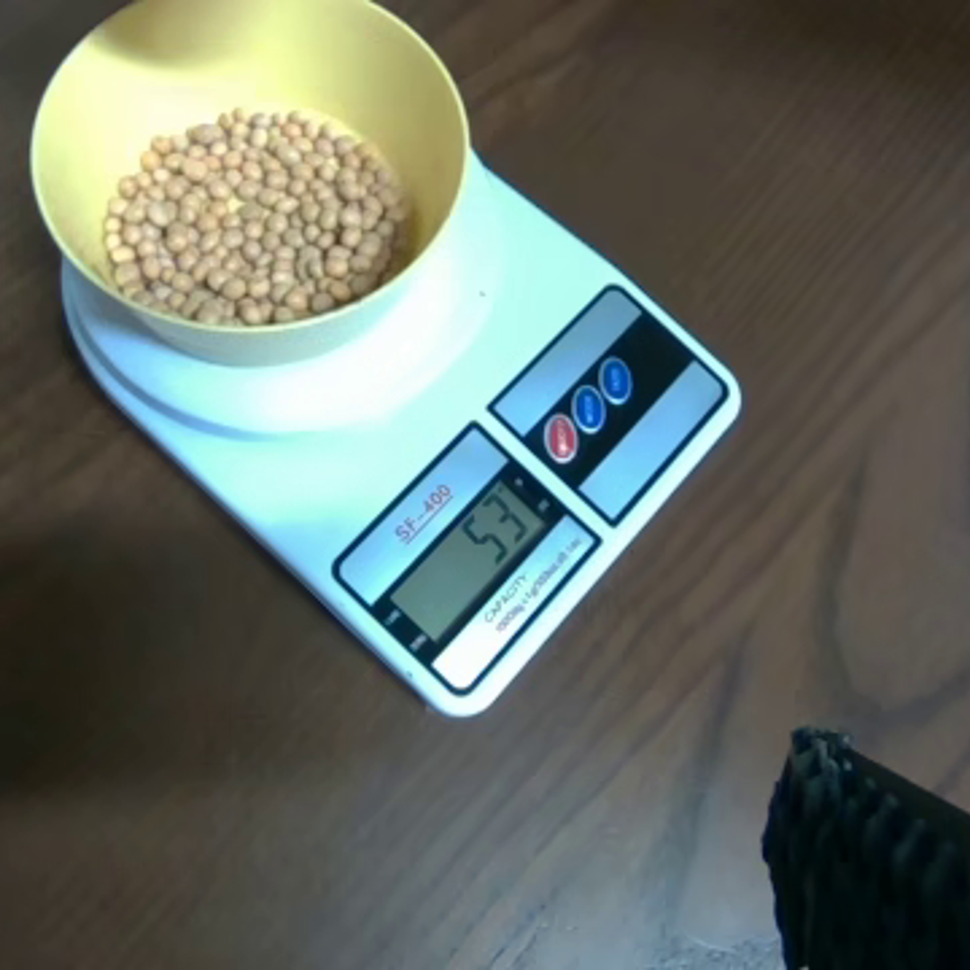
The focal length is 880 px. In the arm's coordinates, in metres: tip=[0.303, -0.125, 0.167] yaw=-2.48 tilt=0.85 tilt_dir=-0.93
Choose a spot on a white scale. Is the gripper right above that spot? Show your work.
White scale: at (445, 462)
Where the gripper would land: (348, 826)
Gap right in the image ≈ 0.029 m
Gap up in the image ≈ 0.107 m
Image right, in the arm's axes = (cos(yaw), sin(yaw)) = (cos(-2.48), sin(-2.48)) = (-0.789, -0.614)
Image up, in the arm's axes = (-sin(yaw), cos(yaw)) = (0.614, -0.789)
Move = gap right · image right + gap up · image up = 0.029 · (-0.789, -0.614) + 0.107 · (0.614, -0.789) = (0.043, -0.102) m
New position = tip + move = (0.303, -0.125) + (0.043, -0.102) = (0.346, -0.227) m
Distance to move = √(0.043² + (-0.102)²) = 0.111 m
Lined up (within 0.02 m)? 0.111 ≥ 0.02, so no
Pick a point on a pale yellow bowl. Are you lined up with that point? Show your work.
Pale yellow bowl: at (187, 57)
Where the gripper would land: (348, 826)
Gap right in the image ≈ -0.055 m
Gap up in the image ≈ 0.221 m
Image right, in the arm's axes = (cos(yaw), sin(yaw)) = (cos(-2.48), sin(-2.48)) = (-0.789, -0.614)
Image up, in the arm's axes = (-sin(yaw), cos(yaw)) = (0.614, -0.789)
Move = gap right · image right + gap up · image up = -0.055 · (-0.789, -0.614) + 0.221 · (0.614, -0.789) = (0.179, -0.141) m
New position = tip + move = (0.303, -0.125) + (0.179, -0.141) = (0.482, -0.266) m
Distance to move = √(0.179² + (-0.141)²) = 0.228 m
Lined up (within 0.02 m)? 0.228 ≥ 0.02, so no
